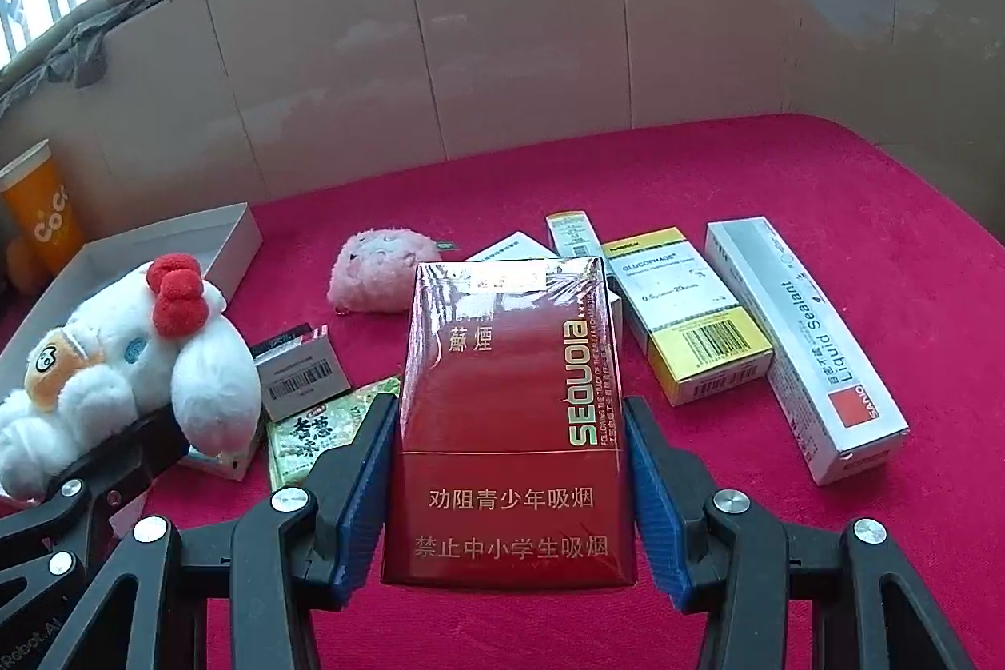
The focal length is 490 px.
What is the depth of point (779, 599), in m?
0.052
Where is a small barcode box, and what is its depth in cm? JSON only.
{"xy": [297, 380], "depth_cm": 23.8}
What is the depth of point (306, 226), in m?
0.422
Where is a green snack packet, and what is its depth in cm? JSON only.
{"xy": [322, 432], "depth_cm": 23.0}
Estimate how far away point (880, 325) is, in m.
0.234
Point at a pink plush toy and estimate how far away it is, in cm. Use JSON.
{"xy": [376, 271], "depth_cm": 28.7}
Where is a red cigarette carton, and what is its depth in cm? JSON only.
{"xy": [513, 408], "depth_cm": 10.5}
